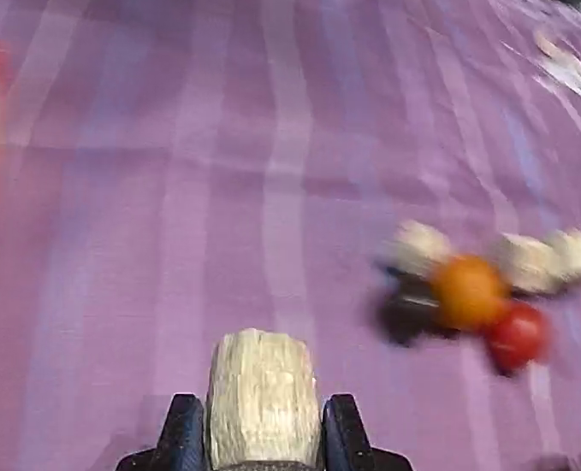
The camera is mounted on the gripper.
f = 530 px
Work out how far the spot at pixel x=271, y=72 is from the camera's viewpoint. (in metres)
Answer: 0.283 m.
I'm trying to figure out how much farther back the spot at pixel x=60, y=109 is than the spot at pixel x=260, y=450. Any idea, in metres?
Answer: 0.119 m.
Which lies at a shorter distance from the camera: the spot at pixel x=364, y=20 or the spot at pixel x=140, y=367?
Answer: The spot at pixel x=140, y=367.
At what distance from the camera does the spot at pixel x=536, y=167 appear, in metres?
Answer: 0.327 m.
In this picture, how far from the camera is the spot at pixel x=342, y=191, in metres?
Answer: 0.250 m.
